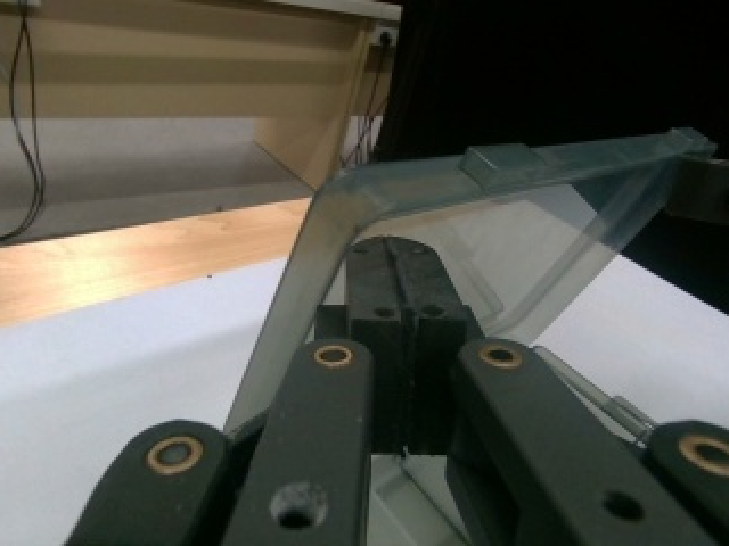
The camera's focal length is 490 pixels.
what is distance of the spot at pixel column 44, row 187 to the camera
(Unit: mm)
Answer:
1552 mm
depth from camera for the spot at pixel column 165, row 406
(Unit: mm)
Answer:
229 mm
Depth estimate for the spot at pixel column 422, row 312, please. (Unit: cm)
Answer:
8.2 cm
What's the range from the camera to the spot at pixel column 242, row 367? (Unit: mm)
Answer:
261 mm
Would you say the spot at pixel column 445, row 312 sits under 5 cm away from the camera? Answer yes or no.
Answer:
no
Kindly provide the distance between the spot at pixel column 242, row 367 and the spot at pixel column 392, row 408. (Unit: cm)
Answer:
19.7 cm
